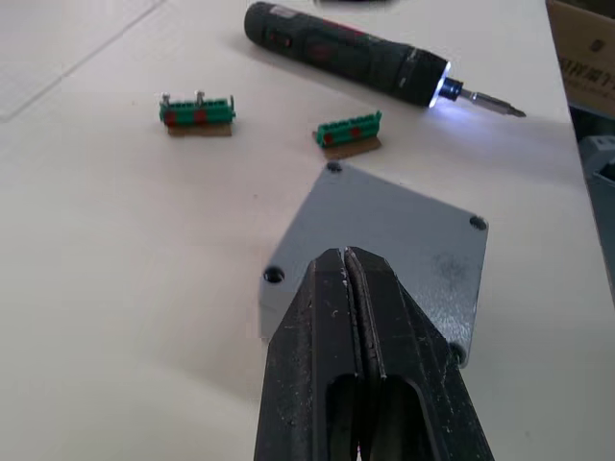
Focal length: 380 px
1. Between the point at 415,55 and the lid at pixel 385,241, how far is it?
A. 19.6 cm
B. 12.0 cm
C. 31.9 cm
A.
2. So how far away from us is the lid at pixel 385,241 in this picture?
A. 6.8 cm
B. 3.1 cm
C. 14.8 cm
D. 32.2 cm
C.
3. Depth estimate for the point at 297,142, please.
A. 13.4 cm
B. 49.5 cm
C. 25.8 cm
C.
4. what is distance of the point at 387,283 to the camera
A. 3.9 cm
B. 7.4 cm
B.
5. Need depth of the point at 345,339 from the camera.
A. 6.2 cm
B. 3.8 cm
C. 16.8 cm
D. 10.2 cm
A.
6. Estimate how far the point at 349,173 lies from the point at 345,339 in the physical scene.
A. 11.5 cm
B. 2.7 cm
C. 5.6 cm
A.
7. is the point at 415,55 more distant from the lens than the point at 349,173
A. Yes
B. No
A.
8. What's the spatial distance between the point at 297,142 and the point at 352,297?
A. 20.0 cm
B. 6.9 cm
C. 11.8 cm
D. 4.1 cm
A.
